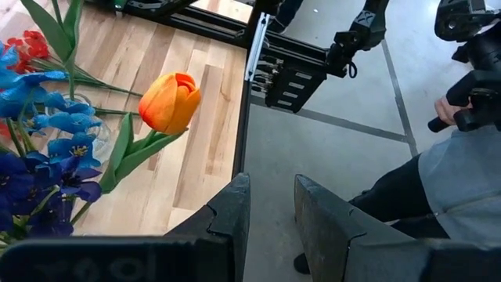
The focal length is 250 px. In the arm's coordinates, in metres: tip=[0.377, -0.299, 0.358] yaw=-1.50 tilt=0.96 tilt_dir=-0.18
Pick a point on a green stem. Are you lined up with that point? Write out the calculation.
Green stem: at (12, 132)
Spot straight below the gripper: (184, 270)
Error right in the image ~ -0.152 m
Error up in the image ~ 0.056 m
Image right, in the arm's axes = (cos(yaw), sin(yaw)) = (cos(-1.50), sin(-1.50)) = (0.071, -0.997)
Image up, in the arm's axes = (-sin(yaw), cos(yaw)) = (0.997, 0.071)
Move = error right * image right + error up * image up = -0.152 * (0.071, -0.997) + 0.056 * (0.997, 0.071) = (0.045, 0.156) m
Goal = tip + move = (0.377, -0.299) + (0.045, 0.156) = (0.422, -0.143) m
Length of the move = sqrt(0.045**2 + 0.156**2) = 0.162 m
Lined up (within 0.02 m)? 0.162 >= 0.02, so no
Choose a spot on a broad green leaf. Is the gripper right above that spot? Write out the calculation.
Broad green leaf: at (131, 161)
Spot straight below the gripper: (184, 270)
Error right in the image ~ -0.075 m
Error up in the image ~ 0.049 m
Image right, in the arm's axes = (cos(yaw), sin(yaw)) = (cos(-1.50), sin(-1.50)) = (0.071, -0.997)
Image up, in the arm's axes = (-sin(yaw), cos(yaw)) = (0.997, 0.071)
Move = error right * image right + error up * image up = -0.075 * (0.071, -0.997) + 0.049 * (0.997, 0.071) = (0.044, 0.078) m
Goal = tip + move = (0.377, -0.299) + (0.044, 0.078) = (0.421, -0.221) m
Length of the move = sqrt(0.044**2 + 0.078**2) = 0.090 m
Lined up (within 0.02 m)? 0.090 >= 0.02, so no
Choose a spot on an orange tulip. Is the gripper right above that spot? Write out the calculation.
Orange tulip: at (169, 103)
Spot straight below the gripper: (184, 270)
Error right in the image ~ -0.053 m
Error up in the image ~ 0.063 m
Image right, in the arm's axes = (cos(yaw), sin(yaw)) = (cos(-1.50), sin(-1.50)) = (0.071, -0.997)
Image up, in the arm's axes = (-sin(yaw), cos(yaw)) = (0.997, 0.071)
Move = error right * image right + error up * image up = -0.053 * (0.071, -0.997) + 0.063 * (0.997, 0.071) = (0.059, 0.057) m
Goal = tip + move = (0.377, -0.299) + (0.059, 0.057) = (0.436, -0.242) m
Length of the move = sqrt(0.059**2 + 0.057**2) = 0.082 m
Lined up (within 0.02 m)? 0.082 >= 0.02, so no
